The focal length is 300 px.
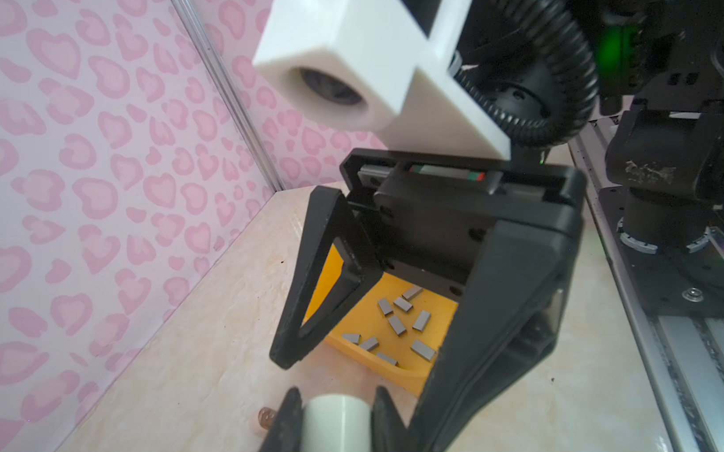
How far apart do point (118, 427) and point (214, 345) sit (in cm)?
16.2

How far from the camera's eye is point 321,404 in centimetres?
8.2

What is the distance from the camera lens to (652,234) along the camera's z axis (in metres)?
0.334

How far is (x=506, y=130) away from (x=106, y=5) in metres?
0.782

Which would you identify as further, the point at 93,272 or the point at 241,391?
the point at 93,272

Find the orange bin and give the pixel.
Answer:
(409,379)

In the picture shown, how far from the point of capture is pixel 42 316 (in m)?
0.424

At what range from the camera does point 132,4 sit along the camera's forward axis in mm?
581

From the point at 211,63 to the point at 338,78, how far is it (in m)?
0.823

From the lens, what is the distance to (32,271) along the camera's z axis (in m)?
0.418

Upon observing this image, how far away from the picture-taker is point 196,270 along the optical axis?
2.182 feet

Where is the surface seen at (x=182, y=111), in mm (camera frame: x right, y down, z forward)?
(-420, -249, 661)

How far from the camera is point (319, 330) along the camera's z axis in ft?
0.478

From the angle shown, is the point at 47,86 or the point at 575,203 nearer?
the point at 575,203

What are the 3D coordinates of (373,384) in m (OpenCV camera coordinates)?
(0.012, 0.170, 0.339)

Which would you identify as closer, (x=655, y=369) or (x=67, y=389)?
(x=655, y=369)

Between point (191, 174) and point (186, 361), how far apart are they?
40.4 centimetres

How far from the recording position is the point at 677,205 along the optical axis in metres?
0.307
